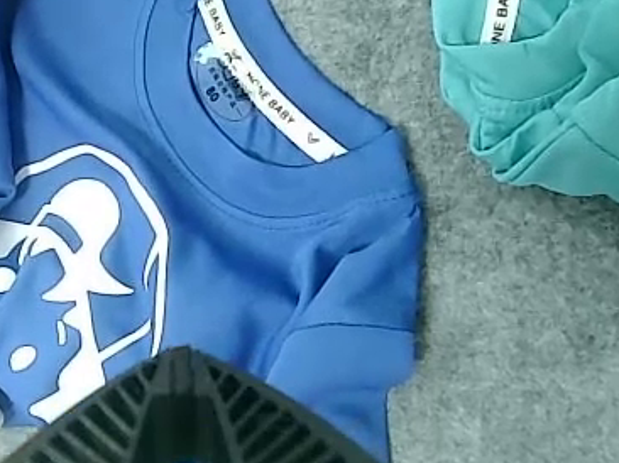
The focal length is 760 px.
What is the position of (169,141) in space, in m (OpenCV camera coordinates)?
(-0.056, -0.037, 0.305)

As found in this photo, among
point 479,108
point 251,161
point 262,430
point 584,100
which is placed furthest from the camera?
point 251,161

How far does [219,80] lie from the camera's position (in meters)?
0.303

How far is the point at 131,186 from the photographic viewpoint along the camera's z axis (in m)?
0.292

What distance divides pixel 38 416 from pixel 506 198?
188 mm

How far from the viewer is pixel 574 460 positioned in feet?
0.870

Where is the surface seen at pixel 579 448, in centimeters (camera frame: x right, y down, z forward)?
(9.0, 7.3, 26.5)

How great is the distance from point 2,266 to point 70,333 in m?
0.047

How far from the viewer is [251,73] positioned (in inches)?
11.81

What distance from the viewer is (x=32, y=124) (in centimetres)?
31.7

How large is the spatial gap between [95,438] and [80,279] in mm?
196

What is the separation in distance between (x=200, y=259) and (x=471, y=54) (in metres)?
0.116

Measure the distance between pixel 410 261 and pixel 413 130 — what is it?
0.050 meters

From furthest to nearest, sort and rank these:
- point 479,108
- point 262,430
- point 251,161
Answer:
point 251,161
point 479,108
point 262,430

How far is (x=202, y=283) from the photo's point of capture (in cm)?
27.3

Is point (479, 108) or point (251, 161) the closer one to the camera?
point (479, 108)

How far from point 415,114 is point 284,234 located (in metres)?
0.066

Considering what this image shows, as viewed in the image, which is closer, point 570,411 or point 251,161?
point 570,411

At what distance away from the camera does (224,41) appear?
0.304 m

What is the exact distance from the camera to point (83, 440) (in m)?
0.101

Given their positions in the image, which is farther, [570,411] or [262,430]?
[570,411]

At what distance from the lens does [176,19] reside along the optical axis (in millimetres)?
309

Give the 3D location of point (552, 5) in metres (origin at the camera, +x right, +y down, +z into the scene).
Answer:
(0.077, -0.072, 0.253)
